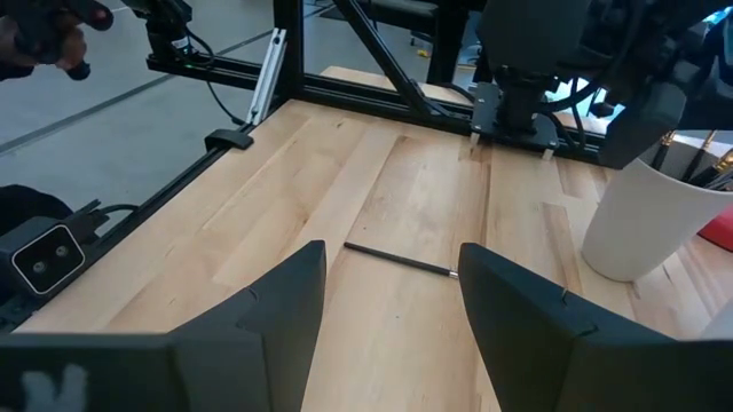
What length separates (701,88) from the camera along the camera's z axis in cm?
23.4

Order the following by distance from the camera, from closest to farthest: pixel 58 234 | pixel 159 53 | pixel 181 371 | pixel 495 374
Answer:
pixel 181 371 → pixel 495 374 → pixel 58 234 → pixel 159 53

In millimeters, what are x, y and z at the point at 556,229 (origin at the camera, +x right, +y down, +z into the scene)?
(217, 23, 416)

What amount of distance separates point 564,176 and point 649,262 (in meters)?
0.19

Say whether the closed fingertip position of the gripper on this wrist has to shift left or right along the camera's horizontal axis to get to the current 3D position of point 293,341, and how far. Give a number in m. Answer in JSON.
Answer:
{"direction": "left", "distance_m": 0.025}

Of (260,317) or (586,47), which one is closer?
(260,317)

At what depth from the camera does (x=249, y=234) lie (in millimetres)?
369

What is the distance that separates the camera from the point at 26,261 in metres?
0.27

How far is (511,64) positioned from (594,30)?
79 mm

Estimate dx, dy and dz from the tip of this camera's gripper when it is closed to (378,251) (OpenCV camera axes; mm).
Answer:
(5, 23, 256)

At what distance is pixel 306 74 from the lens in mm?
633

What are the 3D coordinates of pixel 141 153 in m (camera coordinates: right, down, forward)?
(-1.106, -0.275, 1.839)

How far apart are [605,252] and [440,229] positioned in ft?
0.52

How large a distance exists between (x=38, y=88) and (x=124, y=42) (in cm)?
98.0

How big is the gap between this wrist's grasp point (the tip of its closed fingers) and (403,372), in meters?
0.19

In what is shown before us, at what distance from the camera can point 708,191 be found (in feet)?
0.89

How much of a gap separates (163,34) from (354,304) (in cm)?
57.1

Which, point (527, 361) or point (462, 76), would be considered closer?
point (527, 361)

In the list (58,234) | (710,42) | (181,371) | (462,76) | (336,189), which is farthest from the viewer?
(462,76)

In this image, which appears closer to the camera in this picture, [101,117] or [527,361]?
[527,361]

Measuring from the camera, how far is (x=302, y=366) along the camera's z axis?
0.274ft

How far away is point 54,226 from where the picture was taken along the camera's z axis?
0.936 feet

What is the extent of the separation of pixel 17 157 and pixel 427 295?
7.238ft

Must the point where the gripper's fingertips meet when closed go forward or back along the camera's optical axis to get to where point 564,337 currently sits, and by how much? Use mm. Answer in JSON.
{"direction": "back", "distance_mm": 49}

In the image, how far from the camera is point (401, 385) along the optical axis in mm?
265

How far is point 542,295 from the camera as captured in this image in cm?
7.1

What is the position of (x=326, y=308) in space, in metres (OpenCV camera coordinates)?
(-0.030, 0.083, 0.309)
